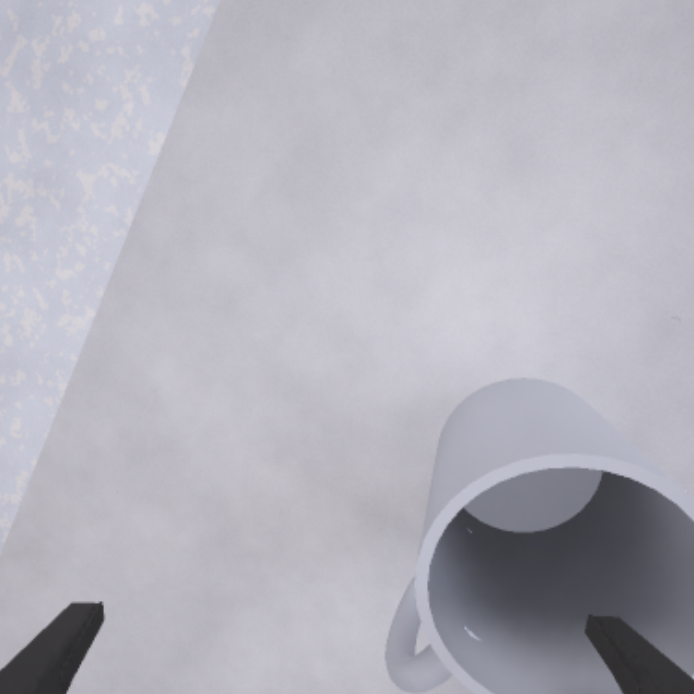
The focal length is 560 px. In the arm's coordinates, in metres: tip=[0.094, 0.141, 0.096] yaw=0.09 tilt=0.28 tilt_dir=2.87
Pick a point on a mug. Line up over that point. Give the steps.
Mug: pixel (556, 561)
Spot straight below the gripper: (407, 452)
Gap right in the image ≈ 0.059 m
Gap up in the image ≈ -0.025 m
Image right, in the arm's axes = (cos(yaw), sin(yaw)) = (cos(0.09), sin(0.09)) = (0.996, 0.090)
Image up, in the arm's axes = (-sin(yaw), cos(yaw)) = (-0.090, 0.996)
Move = gap right · image right + gap up · image up = 0.059 · (0.996, 0.090) + (-0.025) · (-0.090, 0.996) = (0.061, -0.020) m
New position = tip + move = (0.094, 0.141) + (0.061, -0.020) = (0.155, 0.121) m
Length of the move = √(0.061² + (-0.020)²) = 0.064 m
Lined up already (within 0.02 m)? 0.064 ≥ 0.02, so no
